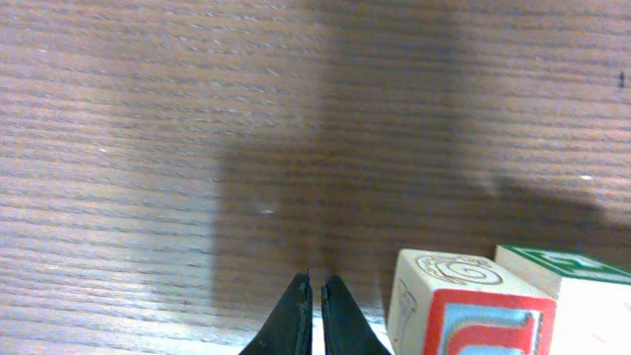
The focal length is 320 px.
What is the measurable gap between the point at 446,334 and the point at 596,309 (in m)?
0.036

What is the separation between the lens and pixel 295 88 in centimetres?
9.8

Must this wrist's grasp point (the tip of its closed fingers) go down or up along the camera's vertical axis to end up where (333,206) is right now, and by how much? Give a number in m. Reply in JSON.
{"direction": "up", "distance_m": 0.025}

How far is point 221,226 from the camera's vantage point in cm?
10.1

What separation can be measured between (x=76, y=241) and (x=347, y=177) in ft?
0.292

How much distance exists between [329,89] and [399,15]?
0.031 meters

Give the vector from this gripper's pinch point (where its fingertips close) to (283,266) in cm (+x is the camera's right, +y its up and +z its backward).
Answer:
(-1.0, 0.6, -0.7)

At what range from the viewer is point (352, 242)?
101mm

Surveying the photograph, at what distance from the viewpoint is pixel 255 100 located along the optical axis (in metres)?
0.098

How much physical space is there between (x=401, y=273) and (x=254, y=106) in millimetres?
67

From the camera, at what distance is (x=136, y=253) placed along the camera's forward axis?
10.2 centimetres

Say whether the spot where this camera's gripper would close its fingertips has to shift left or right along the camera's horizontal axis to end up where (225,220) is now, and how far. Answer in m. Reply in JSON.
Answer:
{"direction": "left", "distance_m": 0.028}

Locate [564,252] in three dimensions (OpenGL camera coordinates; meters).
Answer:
(0.079, -0.024, -0.101)

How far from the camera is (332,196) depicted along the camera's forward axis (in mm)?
100

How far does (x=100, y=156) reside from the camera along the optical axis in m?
0.100

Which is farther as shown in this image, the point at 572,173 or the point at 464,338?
the point at 572,173

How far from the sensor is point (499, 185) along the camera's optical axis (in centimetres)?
10.0

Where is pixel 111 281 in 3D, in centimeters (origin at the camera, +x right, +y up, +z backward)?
(-6.7, -3.3, -10.2)

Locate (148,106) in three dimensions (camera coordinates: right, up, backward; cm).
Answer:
(-5.3, 2.2, -9.9)

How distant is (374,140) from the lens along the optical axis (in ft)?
0.326

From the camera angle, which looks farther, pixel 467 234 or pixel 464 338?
pixel 467 234

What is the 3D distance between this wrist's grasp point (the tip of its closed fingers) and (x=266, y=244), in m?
0.021

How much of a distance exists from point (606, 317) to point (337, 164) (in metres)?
0.076

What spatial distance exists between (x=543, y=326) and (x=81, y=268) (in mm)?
131
